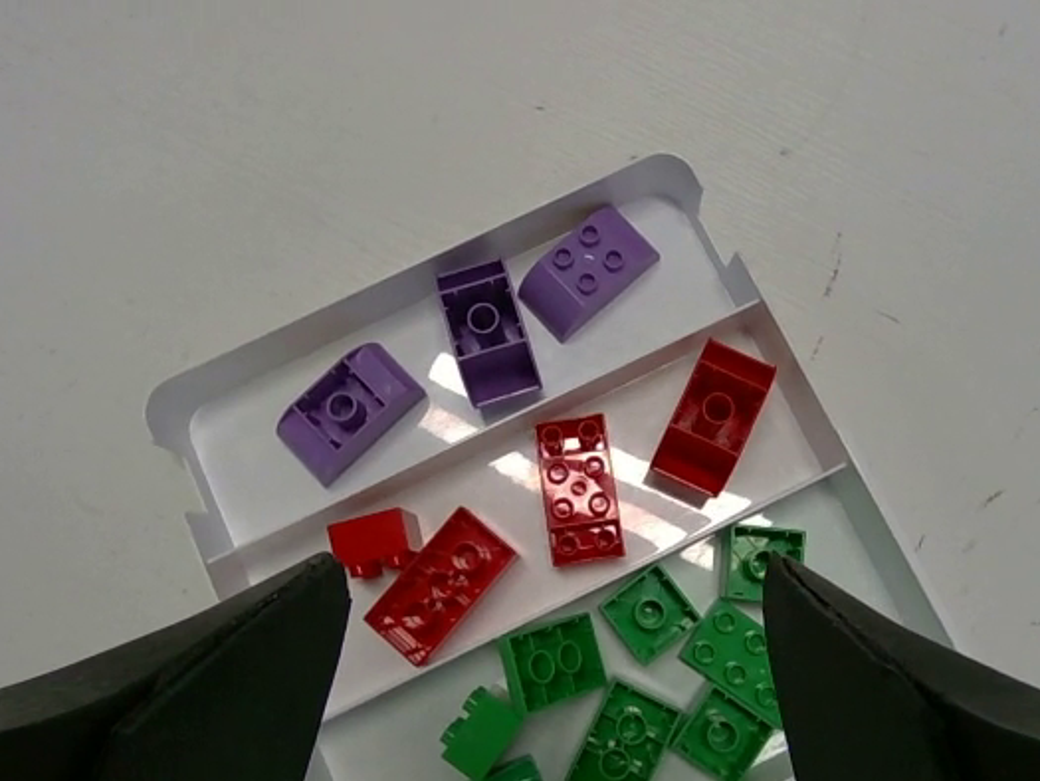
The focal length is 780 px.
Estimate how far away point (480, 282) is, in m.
0.325
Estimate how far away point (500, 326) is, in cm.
33.2
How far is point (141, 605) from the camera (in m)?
0.354
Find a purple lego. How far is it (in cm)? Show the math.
Location: (363, 395)
Edge pixels: (297, 457), (397, 363)
Size in pixels = √((397 − 297)² + (457 − 363)²) = 137 px
Actual size ≈ 6.1 cm
Distance from the camera = focal length × actual size ÷ size in pixels = 780 × 6.1 ÷ 137 = 34.7 cm
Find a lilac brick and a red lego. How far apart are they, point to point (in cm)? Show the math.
Lilac brick: pixel (482, 316), depth ≈ 33.3 cm
Red lego: pixel (720, 405), depth ≈ 32.4 cm
Gap in the image plane ≈ 10.8 cm
Depth gap = 33.3 − 32.4 = 0.9 cm
Total distance = √(gap in the image plane² + depth gap²) = √(10.8² + 0.9²) = 10.8 cm
